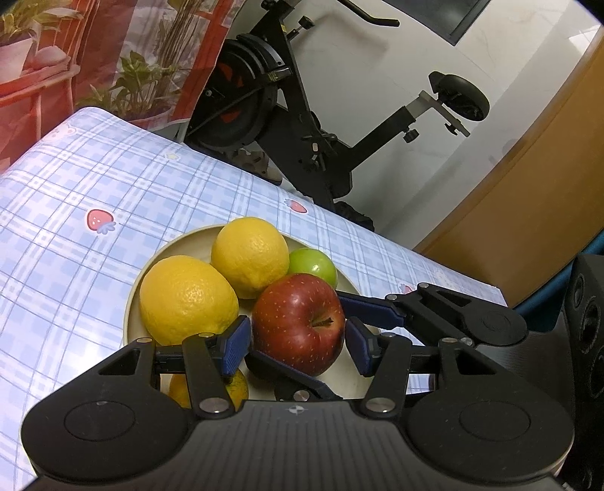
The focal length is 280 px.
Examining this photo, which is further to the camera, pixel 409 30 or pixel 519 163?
pixel 409 30

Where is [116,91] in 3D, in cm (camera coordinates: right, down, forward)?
(-47.2, -42.7, 53.4)

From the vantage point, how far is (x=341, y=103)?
3.425 feet

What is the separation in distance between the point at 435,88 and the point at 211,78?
0.780m

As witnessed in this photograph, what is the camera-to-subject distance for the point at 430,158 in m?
1.022

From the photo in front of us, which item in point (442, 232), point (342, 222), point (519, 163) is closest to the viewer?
point (342, 222)

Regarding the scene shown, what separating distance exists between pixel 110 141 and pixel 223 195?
0.151 meters

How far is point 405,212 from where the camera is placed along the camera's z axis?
1.164 m

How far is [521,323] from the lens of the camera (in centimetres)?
12.1

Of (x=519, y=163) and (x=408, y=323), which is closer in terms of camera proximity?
(x=408, y=323)

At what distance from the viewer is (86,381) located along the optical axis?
2.26 inches

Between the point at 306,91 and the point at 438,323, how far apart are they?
1188 mm

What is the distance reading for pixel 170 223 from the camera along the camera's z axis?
0.222m

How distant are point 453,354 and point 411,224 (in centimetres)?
113.0

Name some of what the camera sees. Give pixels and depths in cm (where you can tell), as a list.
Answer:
- orange fruit [181,389]: 11.4 cm
- cream plate [132,306]: 14.0 cm
- black exercise bike [302,125]
- small green fruit [313,266]
- red apple [300,325]: 14.1 cm
- wooden door [529,189]: 43.6 cm

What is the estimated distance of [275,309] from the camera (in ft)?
0.474

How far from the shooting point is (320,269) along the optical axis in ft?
0.692

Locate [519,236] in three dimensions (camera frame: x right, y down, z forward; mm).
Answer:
(511, -41, 493)
